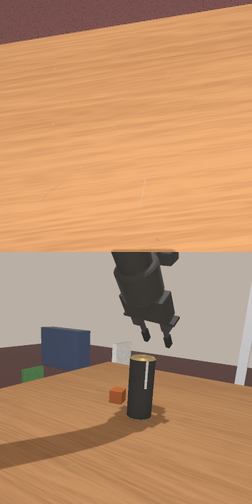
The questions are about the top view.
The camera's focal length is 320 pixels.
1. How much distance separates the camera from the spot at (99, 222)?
about 32.6cm
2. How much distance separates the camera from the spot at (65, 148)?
about 39.0cm
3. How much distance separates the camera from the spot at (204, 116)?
about 38.5cm
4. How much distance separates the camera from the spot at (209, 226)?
about 30.5cm
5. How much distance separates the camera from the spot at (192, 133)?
about 37.3cm
